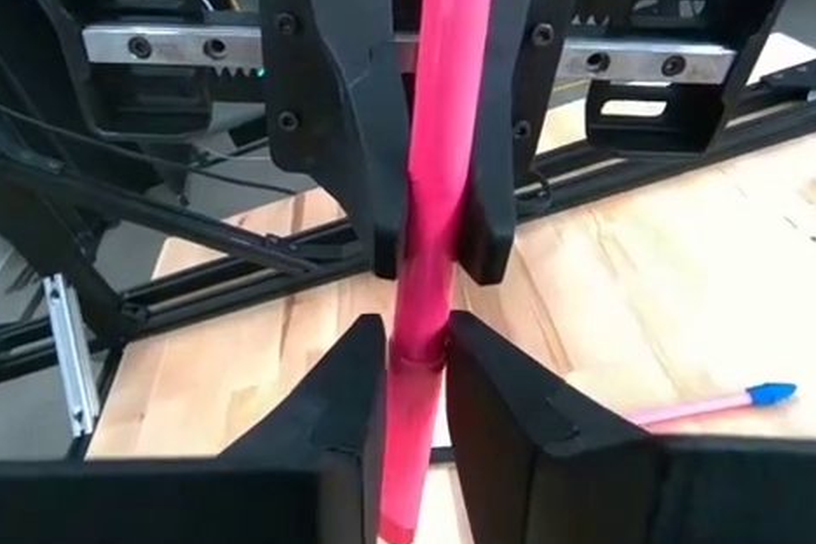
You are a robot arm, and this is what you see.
Which side should the pink marker at (766,394) be moved toward, right or left in this photo, to come in line with the gripper?

left

Looking at the frame, which way is the pink marker at (766,394) from the pink highlighter at (428,288), up or down?

down

Camera-relative depth: does the pink highlighter at (428,288) move closer or farther to get to the pink marker at (766,394)?

farther

quick one: does the pink marker at (766,394) move right or left to get to the pink highlighter at (428,288)?

left

